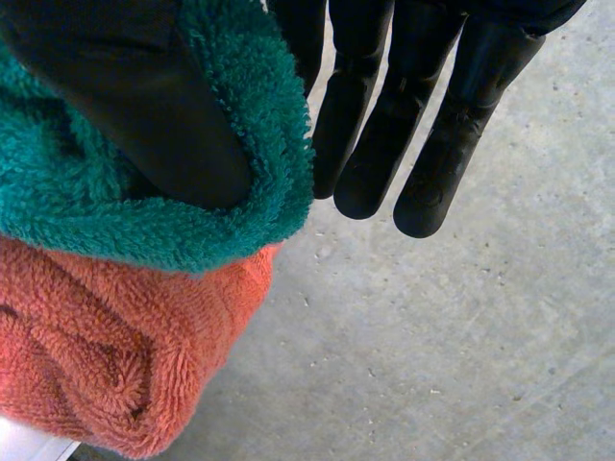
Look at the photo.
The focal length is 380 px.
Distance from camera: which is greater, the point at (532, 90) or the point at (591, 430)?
The point at (591, 430)

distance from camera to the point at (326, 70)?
52.3 centimetres

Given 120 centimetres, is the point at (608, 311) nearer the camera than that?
Yes

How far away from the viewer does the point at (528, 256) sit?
56.0 centimetres

